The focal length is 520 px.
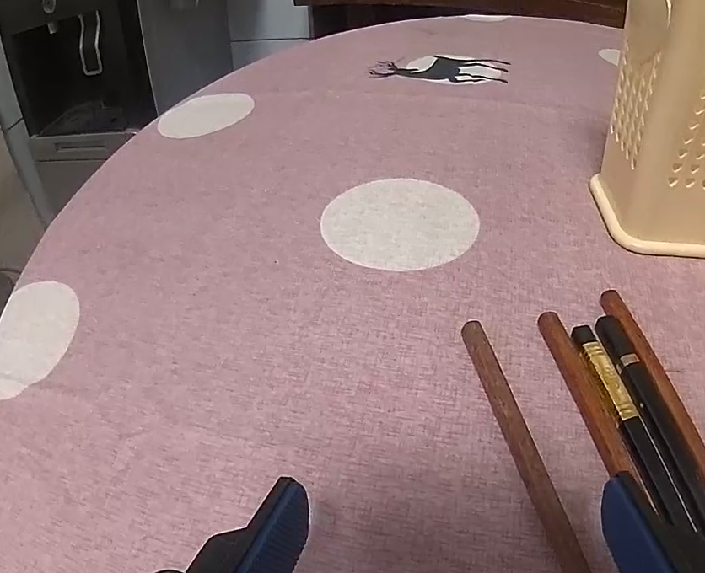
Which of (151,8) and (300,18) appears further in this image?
(300,18)

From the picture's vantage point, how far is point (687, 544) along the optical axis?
0.067 metres

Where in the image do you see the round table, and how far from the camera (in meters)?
(286, 305), 0.197 meters

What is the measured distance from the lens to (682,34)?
0.137 metres

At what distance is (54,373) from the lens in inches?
7.30

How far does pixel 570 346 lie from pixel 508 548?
0.072 meters

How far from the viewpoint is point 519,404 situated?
0.155 metres

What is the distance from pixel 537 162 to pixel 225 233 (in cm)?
16.4

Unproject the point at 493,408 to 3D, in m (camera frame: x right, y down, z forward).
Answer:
(0.044, 0.038, 0.154)

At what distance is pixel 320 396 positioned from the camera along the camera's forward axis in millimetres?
165

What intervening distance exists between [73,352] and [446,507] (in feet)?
0.521

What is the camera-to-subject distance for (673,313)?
17.5 centimetres

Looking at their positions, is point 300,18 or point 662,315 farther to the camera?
point 300,18

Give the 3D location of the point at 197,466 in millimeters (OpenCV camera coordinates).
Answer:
(-50, 54, 151)

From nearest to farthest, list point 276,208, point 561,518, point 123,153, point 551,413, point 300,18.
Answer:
point 561,518, point 551,413, point 276,208, point 123,153, point 300,18

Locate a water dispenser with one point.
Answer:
[67,27]

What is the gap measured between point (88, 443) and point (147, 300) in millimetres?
68

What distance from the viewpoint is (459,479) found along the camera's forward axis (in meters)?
0.138

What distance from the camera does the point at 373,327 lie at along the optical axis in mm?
185
